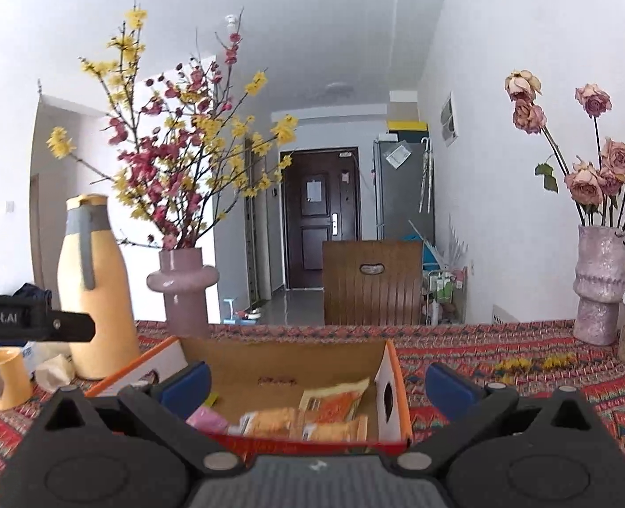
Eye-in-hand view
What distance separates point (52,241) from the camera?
roughly 3.15 metres
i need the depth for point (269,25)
roughly 2.26 metres
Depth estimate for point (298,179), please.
roughly 4.79 metres
